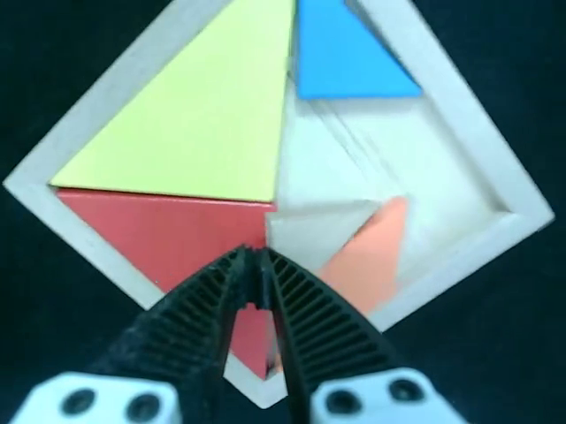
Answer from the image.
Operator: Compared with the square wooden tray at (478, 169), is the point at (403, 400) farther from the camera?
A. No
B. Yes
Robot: A. No
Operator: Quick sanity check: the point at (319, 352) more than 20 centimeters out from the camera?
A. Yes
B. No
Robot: B. No
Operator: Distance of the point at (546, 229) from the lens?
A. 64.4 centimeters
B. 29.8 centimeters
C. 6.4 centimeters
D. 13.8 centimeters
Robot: D. 13.8 centimeters
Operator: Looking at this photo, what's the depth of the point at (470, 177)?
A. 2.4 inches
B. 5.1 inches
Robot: B. 5.1 inches
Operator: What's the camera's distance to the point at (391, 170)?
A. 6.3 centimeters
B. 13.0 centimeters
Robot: B. 13.0 centimeters
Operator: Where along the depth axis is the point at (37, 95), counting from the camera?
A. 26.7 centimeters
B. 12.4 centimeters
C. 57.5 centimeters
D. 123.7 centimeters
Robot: B. 12.4 centimeters
